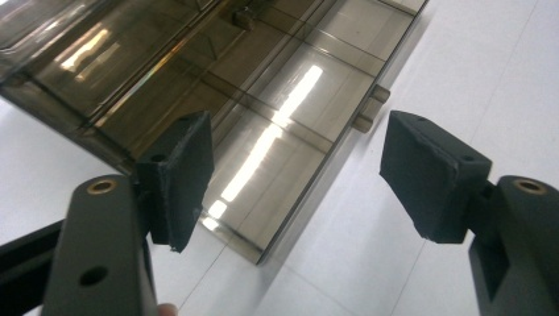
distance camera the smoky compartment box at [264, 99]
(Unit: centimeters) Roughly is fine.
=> 20
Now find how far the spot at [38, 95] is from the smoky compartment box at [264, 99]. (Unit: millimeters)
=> 129
